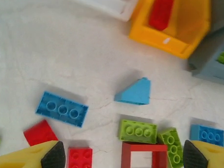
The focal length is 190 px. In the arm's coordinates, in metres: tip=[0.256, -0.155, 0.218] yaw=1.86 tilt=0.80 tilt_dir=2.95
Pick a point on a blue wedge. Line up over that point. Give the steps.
Blue wedge: pixel (135, 93)
Where the gripper would land: (62, 133)
Error right in the image ≈ 0.099 m
Error up in the image ≈ 0.058 m
Image right, in the arm's axes = (cos(yaw), sin(yaw)) = (cos(1.86), sin(1.86)) = (-0.285, 0.958)
Image up, in the arm's axes = (-sin(yaw), cos(yaw)) = (-0.958, -0.285)
Move = error right * image right + error up * image up = 0.099 * (-0.285, 0.958) + 0.058 * (-0.958, -0.285) = (-0.084, 0.078) m
Goal = tip + move = (0.256, -0.155) + (-0.084, 0.078) = (0.172, -0.077) m
Distance to move = sqrt((-0.084)^2 + 0.078^2) = 0.115 m
Lined up before moving (within 0.02 m)? 0.115 >= 0.02, so no
